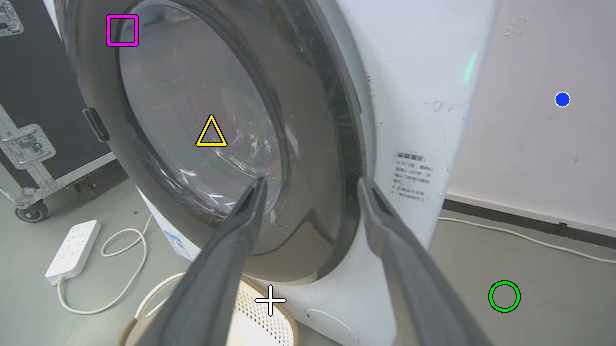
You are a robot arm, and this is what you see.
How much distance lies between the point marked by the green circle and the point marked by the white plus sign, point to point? ~56.4 cm.
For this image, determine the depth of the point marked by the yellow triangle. ~35.1 cm.
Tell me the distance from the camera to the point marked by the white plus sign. ~45.1 cm.
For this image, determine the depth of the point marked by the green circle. ~55.1 cm.
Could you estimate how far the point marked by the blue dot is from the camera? ~51.4 cm.
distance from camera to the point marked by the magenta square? ~28.7 cm.
